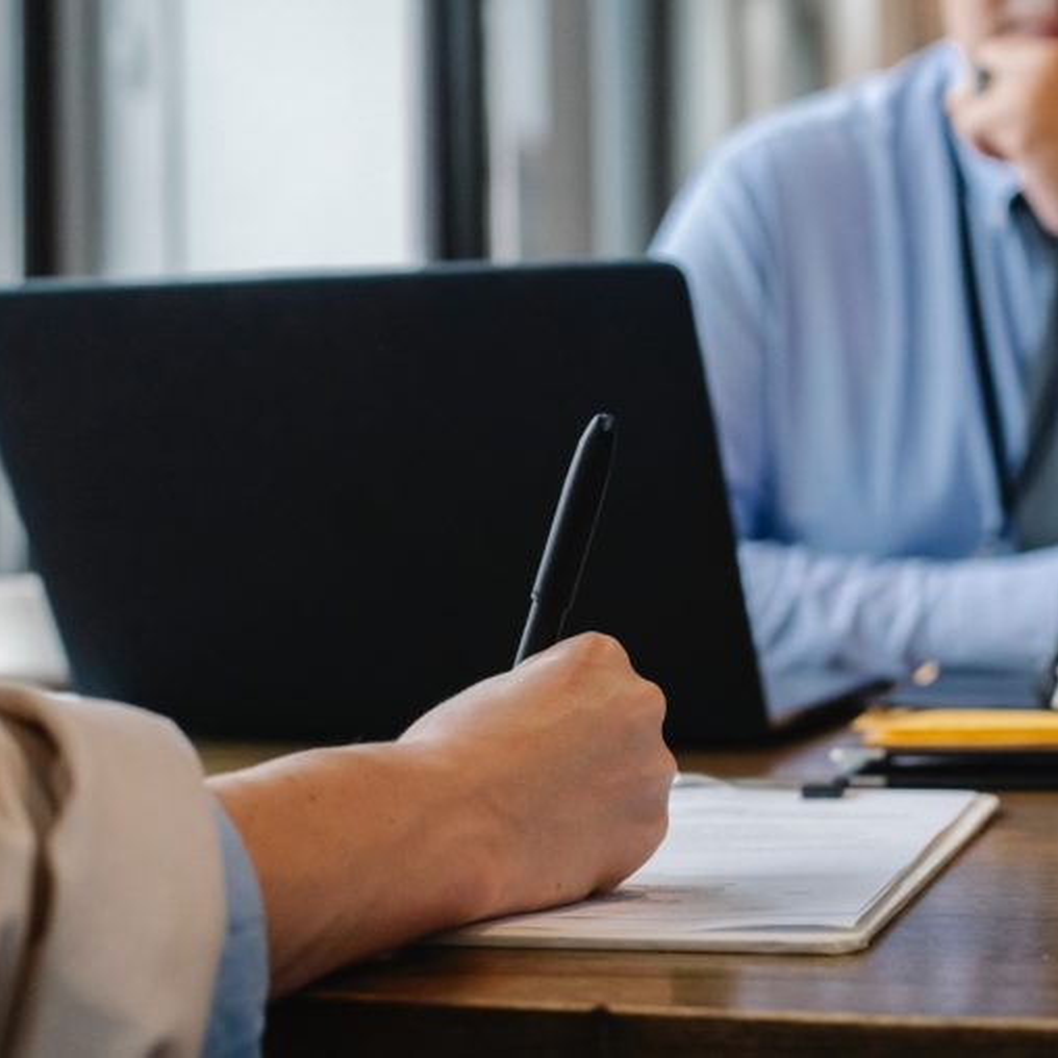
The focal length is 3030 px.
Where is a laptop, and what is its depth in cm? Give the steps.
Location: (363, 488)
Edges: (1, 444), (857, 682)
Apparent size = sqrt((857 - 1)^2 + (682 - 444)^2) = 888 px
Physical size ≈ 39.2 cm
Distance = focal length * physical size / apparent size = 3030 * 39.2 / 888 = 133.8 cm
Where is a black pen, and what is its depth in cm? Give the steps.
Location: (569, 536)
Edges: (521, 663), (607, 413)
Apparent size = sqrt((607 - 521)^2 + (663 - 413)^2) = 264 px
Physical size ≈ 9.8 cm
Distance = focal length * physical size / apparent size = 3030 * 9.8 / 264 = 112.5 cm
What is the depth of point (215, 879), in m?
0.917
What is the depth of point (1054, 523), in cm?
190.7
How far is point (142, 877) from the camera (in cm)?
90.5
